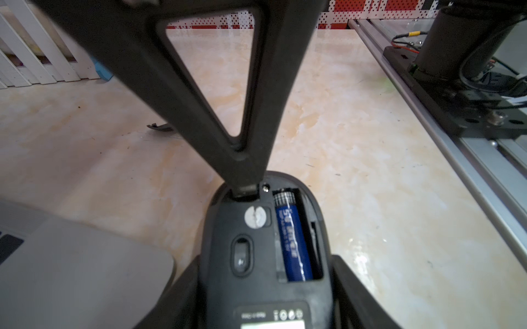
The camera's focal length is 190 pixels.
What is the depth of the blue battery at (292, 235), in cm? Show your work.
Actual span: about 1.0 cm
Edge pixels: (280, 238), (303, 234)
Span in the image = sqrt((303 - 280)^2 + (238 - 234)^2) = 23 px
Distance = focal length * actual span / span in the image = 190 * 1.0 / 23 = 8.3 cm
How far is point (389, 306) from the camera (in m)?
0.088
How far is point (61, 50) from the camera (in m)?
0.238
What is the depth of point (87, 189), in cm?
13.8
